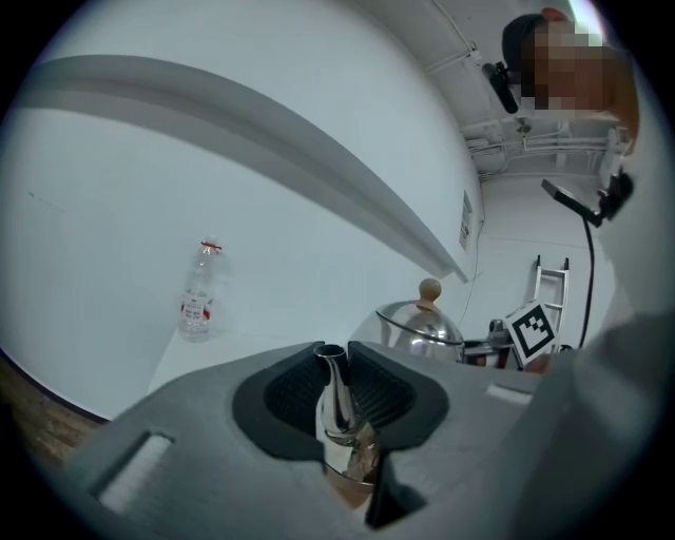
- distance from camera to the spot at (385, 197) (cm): 63
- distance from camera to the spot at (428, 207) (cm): 73
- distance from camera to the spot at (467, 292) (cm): 146
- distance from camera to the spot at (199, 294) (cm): 34
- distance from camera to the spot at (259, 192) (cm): 45
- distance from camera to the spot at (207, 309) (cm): 36
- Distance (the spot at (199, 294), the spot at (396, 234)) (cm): 89
